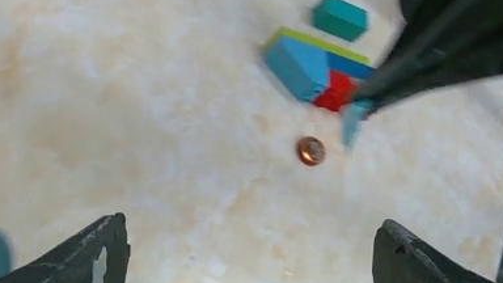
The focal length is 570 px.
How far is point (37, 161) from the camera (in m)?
0.382
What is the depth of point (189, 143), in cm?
44.4
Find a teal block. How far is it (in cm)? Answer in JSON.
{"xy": [338, 16], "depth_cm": 55.2}
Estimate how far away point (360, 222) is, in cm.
49.6
